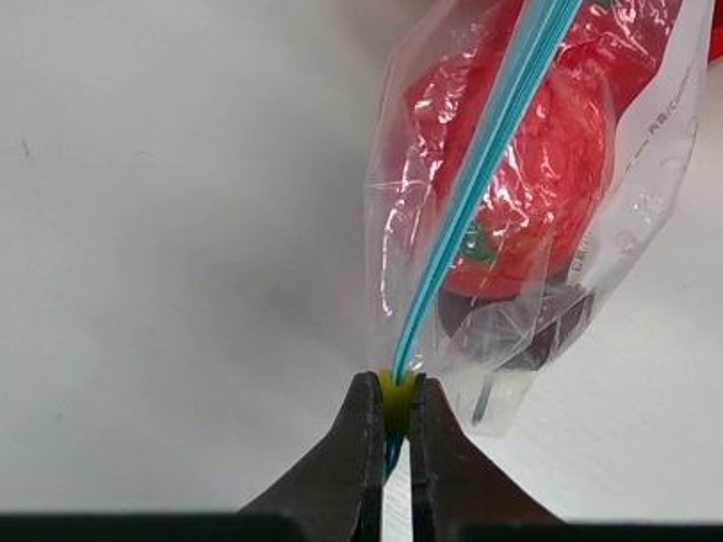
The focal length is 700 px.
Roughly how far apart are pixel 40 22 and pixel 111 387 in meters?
0.194

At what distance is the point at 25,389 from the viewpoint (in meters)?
0.305

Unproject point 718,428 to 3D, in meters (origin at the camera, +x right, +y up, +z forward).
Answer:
(0.187, -0.083, 0.346)

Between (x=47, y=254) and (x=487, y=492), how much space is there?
0.960 feet

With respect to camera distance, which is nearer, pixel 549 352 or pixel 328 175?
pixel 549 352

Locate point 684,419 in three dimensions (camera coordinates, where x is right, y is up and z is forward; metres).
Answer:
(0.168, -0.077, 0.345)

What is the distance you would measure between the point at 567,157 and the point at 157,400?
213mm

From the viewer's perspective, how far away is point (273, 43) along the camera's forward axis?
1.272 feet

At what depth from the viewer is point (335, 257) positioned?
34.8 cm

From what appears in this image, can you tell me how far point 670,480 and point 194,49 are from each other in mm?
331

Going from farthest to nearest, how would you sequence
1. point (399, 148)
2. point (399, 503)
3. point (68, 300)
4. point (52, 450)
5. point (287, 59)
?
point (287, 59)
point (68, 300)
point (52, 450)
point (399, 148)
point (399, 503)

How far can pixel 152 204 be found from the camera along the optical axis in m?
0.344

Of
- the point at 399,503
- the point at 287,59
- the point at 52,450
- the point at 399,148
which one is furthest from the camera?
the point at 287,59

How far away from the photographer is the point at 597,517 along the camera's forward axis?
0.320 m

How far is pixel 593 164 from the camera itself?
0.185 meters

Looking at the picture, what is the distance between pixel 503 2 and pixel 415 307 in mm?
88

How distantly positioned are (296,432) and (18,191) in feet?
0.562

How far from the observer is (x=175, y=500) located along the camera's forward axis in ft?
0.974

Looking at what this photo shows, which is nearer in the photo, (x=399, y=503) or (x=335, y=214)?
(x=399, y=503)

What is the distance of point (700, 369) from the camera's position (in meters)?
0.356

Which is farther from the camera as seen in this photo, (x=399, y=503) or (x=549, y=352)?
(x=549, y=352)

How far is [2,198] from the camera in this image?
33.4 cm

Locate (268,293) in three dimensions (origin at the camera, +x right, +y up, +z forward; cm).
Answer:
(-4.4, -1.1, 33.6)
